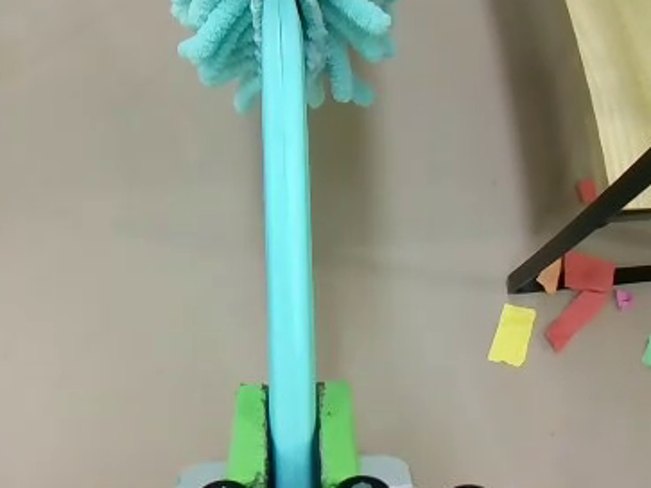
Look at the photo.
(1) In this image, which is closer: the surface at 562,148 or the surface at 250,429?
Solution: The surface at 250,429.
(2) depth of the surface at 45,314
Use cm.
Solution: 41.0 centimeters.
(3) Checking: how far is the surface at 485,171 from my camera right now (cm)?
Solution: 42.8 centimeters.
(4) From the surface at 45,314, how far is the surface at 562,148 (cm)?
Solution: 37.5 centimeters.
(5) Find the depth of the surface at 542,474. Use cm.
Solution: 37.8 centimeters.
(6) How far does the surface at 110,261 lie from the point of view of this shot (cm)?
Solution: 41.8 centimeters.
